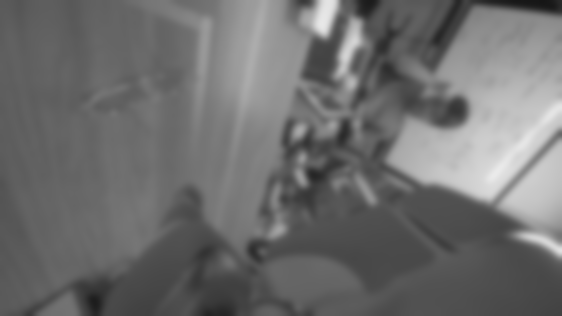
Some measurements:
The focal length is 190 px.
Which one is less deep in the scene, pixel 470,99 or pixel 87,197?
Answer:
Pixel 87,197.
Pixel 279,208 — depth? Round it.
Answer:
Approximately 36 inches.
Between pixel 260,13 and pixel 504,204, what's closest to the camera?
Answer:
Pixel 260,13.
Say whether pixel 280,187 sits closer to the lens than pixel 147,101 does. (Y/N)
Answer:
N.
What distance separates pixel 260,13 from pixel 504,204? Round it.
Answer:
Approximately 87 inches.
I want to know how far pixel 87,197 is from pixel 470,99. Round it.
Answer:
Approximately 81 inches.
